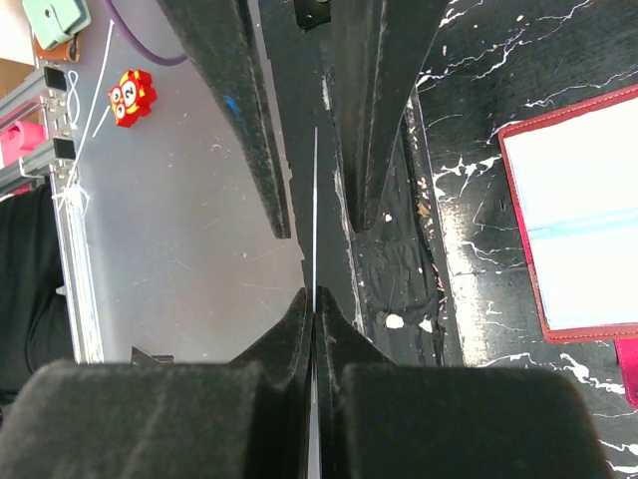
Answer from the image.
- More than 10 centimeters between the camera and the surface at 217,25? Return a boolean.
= false
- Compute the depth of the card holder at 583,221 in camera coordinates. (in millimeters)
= 259
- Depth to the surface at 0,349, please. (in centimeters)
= 74.3
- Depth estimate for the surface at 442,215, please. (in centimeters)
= 31.5
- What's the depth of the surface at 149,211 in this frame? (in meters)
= 0.508
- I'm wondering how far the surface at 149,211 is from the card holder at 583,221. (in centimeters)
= 47.2
